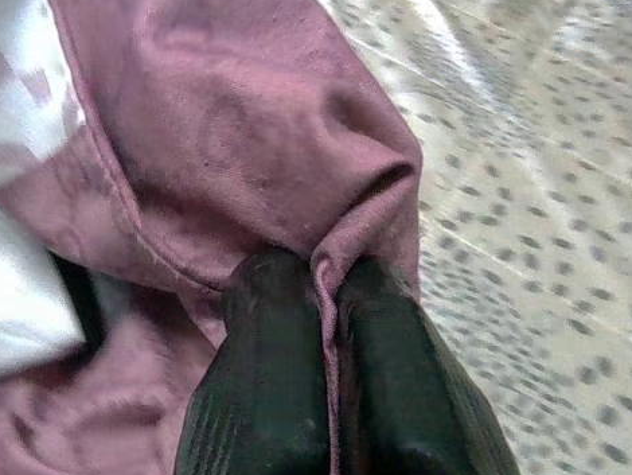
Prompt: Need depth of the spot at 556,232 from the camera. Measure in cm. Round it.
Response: 24 cm

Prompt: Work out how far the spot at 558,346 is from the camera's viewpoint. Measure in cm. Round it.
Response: 20 cm

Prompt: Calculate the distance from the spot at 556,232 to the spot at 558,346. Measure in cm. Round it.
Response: 6 cm

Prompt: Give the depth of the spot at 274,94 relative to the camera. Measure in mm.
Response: 91 mm

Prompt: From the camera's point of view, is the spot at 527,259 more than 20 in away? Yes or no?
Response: no

